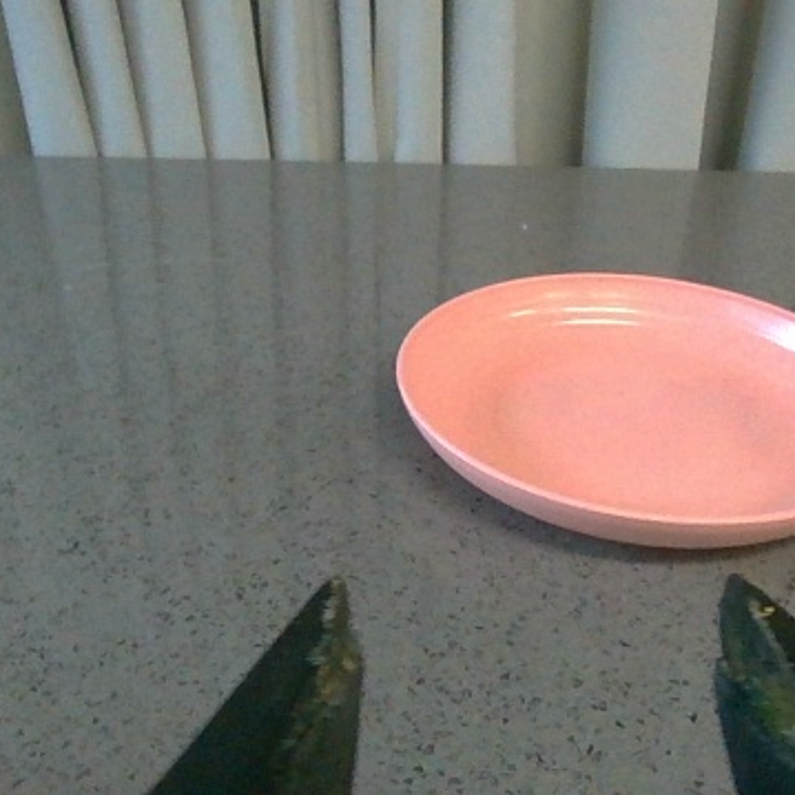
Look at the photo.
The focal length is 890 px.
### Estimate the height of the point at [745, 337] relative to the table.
Approx. 1.6 cm.

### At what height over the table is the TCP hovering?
Approx. 11.4 cm.

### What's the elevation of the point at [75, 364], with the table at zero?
Approx. 0.0 cm.

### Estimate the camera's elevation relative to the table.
Approx. 18.2 cm.

